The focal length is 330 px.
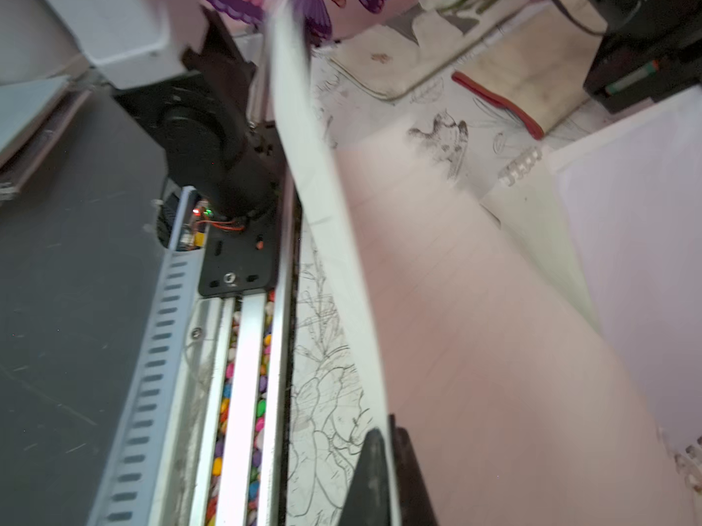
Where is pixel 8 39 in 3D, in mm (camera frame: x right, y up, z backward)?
(-434, 267, -472)

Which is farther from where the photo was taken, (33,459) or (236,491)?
(33,459)

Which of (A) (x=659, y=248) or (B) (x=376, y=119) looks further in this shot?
(B) (x=376, y=119)

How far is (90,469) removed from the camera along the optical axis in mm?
275

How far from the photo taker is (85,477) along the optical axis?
27.3 cm

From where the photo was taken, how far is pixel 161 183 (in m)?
0.40

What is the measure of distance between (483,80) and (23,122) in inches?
20.99

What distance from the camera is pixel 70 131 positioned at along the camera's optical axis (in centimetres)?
48.4

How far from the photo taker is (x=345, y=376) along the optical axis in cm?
26.0

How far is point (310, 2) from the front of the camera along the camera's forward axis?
1.607 feet

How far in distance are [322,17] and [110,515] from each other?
0.58 metres

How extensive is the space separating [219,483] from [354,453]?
0.10 metres

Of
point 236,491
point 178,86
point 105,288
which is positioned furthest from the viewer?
point 105,288

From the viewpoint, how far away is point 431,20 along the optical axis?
1.376 ft

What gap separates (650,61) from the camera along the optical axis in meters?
0.17

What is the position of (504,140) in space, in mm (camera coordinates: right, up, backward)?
(156, 116, -321)

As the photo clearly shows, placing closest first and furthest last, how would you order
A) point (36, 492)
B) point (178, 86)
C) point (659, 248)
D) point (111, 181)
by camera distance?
point (659, 248) < point (178, 86) < point (36, 492) < point (111, 181)

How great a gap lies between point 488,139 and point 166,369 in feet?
1.17

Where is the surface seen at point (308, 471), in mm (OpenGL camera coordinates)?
(-28, -136, -239)

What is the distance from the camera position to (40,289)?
37.1 centimetres

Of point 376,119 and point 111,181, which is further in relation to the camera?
point 111,181

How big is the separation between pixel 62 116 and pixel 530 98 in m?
0.56

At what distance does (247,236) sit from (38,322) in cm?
21.4
